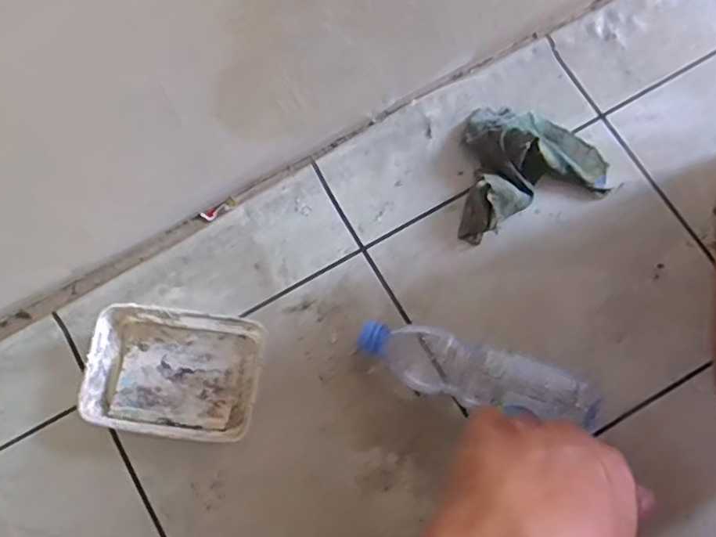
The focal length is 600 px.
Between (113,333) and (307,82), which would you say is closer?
(307,82)

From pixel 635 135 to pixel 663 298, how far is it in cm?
20.0

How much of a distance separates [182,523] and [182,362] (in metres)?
0.16

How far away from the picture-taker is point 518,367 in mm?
576

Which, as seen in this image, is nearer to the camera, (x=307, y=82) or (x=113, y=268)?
(x=307, y=82)

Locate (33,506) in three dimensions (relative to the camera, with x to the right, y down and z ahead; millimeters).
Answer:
(-328, 240, 616)

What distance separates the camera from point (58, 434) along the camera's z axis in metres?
0.62

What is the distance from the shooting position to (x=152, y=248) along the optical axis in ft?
2.19

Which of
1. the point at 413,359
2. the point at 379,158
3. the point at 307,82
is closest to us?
the point at 307,82

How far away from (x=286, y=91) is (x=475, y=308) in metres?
0.29

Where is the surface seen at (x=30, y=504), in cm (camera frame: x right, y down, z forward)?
(-33.1, 23.9, 61.6)

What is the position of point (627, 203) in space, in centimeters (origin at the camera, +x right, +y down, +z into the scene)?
(29.8, -7.1, 65.7)

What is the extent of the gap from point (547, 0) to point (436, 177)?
0.24m

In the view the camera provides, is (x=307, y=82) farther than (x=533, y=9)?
No

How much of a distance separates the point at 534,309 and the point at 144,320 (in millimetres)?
414

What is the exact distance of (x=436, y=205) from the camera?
668mm

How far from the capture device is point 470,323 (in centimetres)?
64.1

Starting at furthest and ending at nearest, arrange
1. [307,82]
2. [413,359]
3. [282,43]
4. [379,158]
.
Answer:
[379,158] → [413,359] → [307,82] → [282,43]

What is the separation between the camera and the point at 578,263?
2.098 ft

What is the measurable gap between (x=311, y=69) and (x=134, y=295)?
30.9 cm

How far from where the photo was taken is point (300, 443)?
621mm

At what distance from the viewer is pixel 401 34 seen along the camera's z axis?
1.904ft

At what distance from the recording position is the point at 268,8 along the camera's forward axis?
442 millimetres
